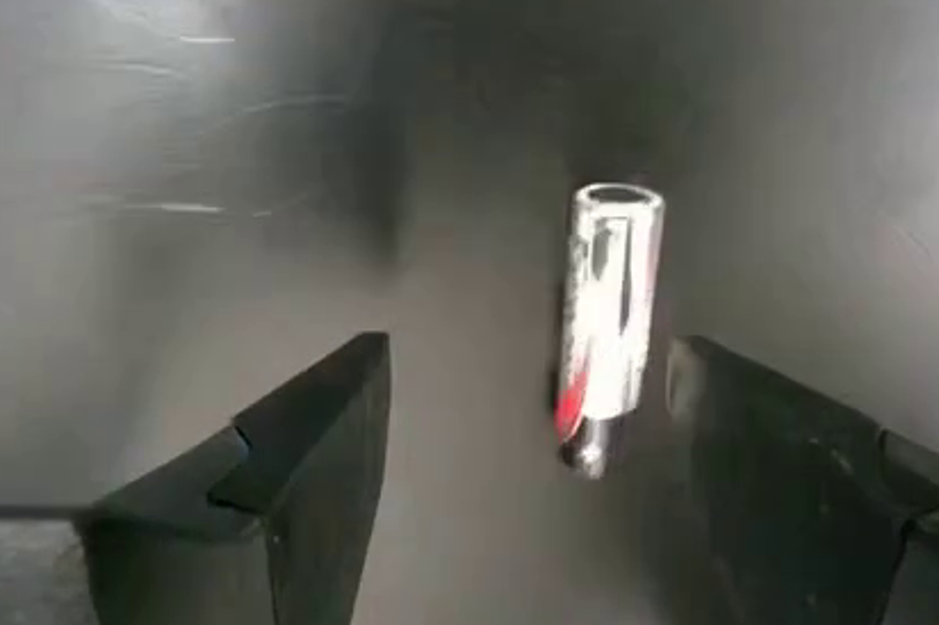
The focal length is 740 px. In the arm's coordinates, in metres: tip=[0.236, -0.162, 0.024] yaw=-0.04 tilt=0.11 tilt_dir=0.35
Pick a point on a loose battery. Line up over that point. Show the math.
Loose battery: at (605, 320)
Spot straight below the gripper: (496, 289)
Offset right in the picture ≈ 0.017 m
Offset up in the picture ≈ -0.001 m
Picture right, in the arm's axes = (cos(yaw), sin(yaw)) = (cos(-0.04), sin(-0.04)) = (0.999, -0.040)
Picture up, in the arm's axes = (-sin(yaw), cos(yaw)) = (0.040, 0.999)
Move = offset right · picture right + offset up · picture up = 0.017 · (0.999, -0.040) + (-0.001) · (0.040, 0.999) = (0.017, -0.002) m
Goal = tip + move = (0.236, -0.162) + (0.017, -0.002) = (0.253, -0.164) m
Length of the move = √(0.017² + (-0.002)²) = 0.017 m
Lined up before moving (within 0.02 m)? 0.017 < 0.02, so yes
